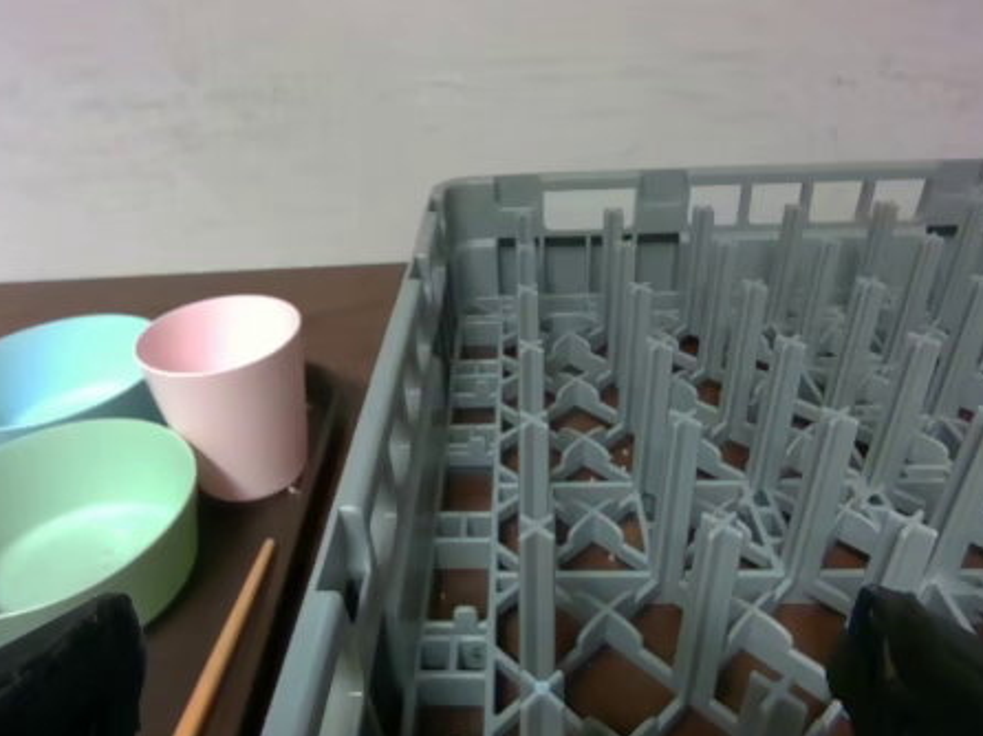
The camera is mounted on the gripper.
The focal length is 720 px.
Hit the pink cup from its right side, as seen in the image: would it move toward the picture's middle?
No
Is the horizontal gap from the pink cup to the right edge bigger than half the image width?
Yes
